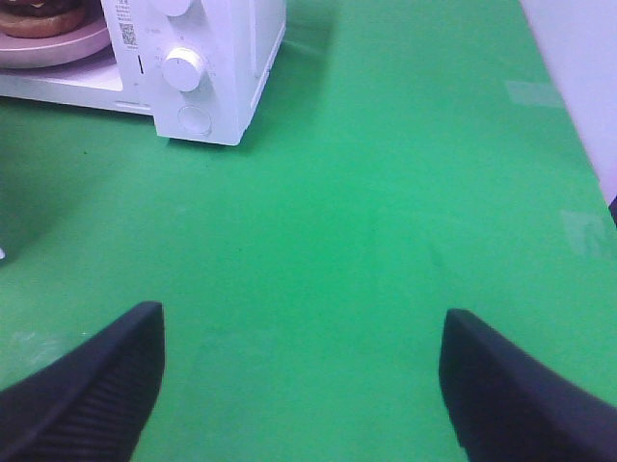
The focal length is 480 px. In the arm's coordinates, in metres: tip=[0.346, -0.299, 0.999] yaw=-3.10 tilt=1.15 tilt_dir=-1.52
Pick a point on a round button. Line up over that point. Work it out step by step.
Round button: pixel (183, 64)
Spot straight below the gripper: below the picture
Gap right in the picture ≈ -0.111 m
Gap up in the picture ≈ 0.345 m
Picture right, in the arm's axes = (cos(yaw), sin(yaw)) = (cos(-3.10), sin(-3.10)) = (-0.999, -0.042)
Picture up, in the arm's axes = (-sin(yaw), cos(yaw)) = (0.042, -0.999)
Move = gap right · picture right + gap up · picture up = -0.111 · (-0.999, -0.042) + 0.345 · (0.042, -0.999) = (0.125, -0.340) m
Goal = tip + move = (0.346, -0.299) + (0.125, -0.340) = (0.471, -0.639) m
Distance to move = √(0.125² + (-0.340)²) = 0.362 m
Lined up before moving (within 0.02 m)? 0.362 ≥ 0.02, so no
